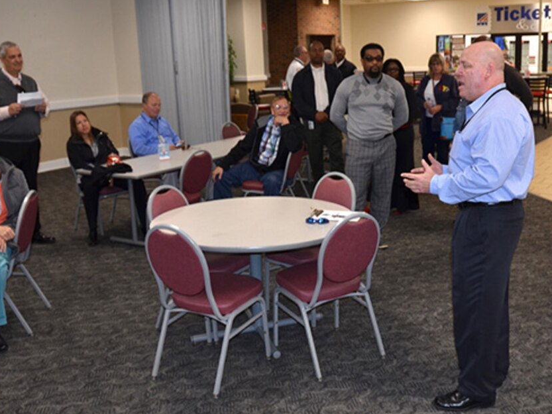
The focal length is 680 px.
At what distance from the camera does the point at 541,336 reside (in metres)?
3.99

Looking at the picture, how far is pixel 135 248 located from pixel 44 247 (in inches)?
34.6

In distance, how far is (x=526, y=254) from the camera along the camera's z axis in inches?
221

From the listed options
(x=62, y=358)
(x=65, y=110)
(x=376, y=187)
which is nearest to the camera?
(x=62, y=358)

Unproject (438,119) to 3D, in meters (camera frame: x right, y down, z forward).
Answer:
(1.83, -0.98, 7.55)

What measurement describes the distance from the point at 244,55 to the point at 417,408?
1284 centimetres

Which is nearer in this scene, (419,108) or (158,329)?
(158,329)

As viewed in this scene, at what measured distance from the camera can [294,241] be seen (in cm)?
351

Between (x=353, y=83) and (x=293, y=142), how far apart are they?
84cm

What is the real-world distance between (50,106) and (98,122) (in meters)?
1.10

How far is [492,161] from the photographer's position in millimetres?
2747

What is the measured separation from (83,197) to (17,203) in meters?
1.96

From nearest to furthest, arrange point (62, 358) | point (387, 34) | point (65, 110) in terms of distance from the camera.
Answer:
point (62, 358) < point (65, 110) < point (387, 34)

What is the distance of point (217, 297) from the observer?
3513 mm

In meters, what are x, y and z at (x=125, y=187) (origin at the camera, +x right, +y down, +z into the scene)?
(-1.45, -0.19, 6.60)

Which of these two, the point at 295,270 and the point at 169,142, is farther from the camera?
the point at 169,142

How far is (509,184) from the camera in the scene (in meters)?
2.87

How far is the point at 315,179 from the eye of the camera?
24.9ft

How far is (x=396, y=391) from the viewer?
3.42m

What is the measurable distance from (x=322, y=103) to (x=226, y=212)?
3.61 metres

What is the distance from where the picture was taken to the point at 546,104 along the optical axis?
1617 cm

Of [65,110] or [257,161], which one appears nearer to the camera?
[257,161]

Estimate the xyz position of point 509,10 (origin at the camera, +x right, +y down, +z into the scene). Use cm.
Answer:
(679, -571, 1949)
